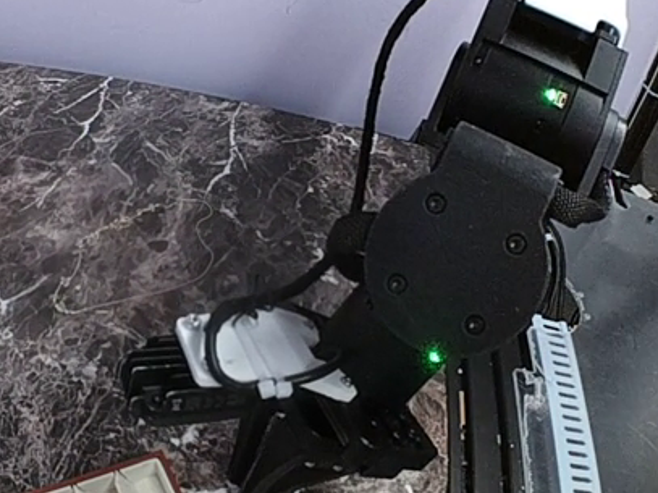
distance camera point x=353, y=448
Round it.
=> approximately 22 centimeters
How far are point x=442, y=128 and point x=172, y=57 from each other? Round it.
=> approximately 58 centimeters
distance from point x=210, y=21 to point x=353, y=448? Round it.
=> approximately 62 centimeters
